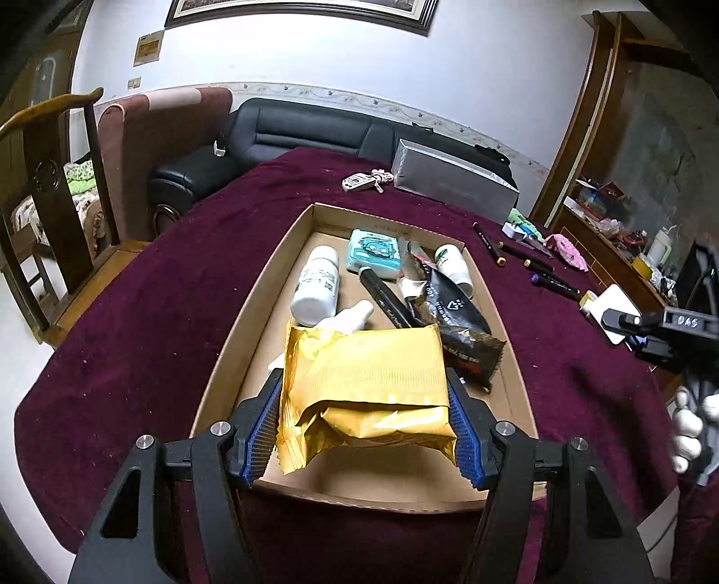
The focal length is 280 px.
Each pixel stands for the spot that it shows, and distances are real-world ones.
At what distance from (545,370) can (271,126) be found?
1.637m

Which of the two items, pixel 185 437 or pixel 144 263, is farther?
pixel 144 263

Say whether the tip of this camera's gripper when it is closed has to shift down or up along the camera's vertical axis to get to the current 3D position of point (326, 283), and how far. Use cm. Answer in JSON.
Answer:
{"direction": "up", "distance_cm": 5.0}

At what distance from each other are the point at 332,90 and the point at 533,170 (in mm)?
1497

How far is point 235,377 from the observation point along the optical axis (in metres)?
0.150

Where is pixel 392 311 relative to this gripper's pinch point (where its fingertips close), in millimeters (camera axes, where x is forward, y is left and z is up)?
(103, -27, 28)

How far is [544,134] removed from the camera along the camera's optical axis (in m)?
1.372

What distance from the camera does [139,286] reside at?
18.4 centimetres

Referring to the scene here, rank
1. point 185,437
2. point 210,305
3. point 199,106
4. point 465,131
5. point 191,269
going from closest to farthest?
point 185,437, point 210,305, point 191,269, point 199,106, point 465,131

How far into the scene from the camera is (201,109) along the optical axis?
104.1 centimetres

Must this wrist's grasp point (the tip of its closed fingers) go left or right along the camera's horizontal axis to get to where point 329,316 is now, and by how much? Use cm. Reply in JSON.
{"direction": "left", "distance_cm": 2.3}

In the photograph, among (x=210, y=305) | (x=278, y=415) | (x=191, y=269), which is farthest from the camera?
(x=191, y=269)

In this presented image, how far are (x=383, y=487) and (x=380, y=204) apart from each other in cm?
43.3

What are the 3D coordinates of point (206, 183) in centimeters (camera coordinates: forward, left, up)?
(101.4, 69.8, 53.8)

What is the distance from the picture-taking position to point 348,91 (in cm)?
133.3

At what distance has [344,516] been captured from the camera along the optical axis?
118mm

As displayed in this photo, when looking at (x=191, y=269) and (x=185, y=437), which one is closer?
(x=185, y=437)

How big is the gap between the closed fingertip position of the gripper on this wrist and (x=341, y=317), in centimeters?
6.9

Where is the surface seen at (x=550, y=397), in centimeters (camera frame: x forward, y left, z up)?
(22.3, -19.5, -9.7)

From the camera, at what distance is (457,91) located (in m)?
1.288

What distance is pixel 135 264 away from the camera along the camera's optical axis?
0.202 metres

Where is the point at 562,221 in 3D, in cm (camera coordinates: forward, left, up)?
(125.1, -118.3, 48.1)

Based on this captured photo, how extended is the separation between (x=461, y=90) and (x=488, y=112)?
0.235m

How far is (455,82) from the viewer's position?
1245 millimetres

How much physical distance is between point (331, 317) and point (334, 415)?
112 mm

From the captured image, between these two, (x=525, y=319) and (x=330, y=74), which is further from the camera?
(x=330, y=74)

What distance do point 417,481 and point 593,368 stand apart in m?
0.326
